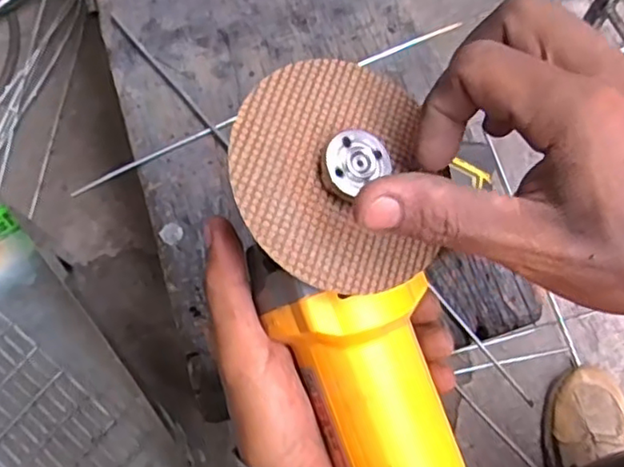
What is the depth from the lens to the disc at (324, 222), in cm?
25.6
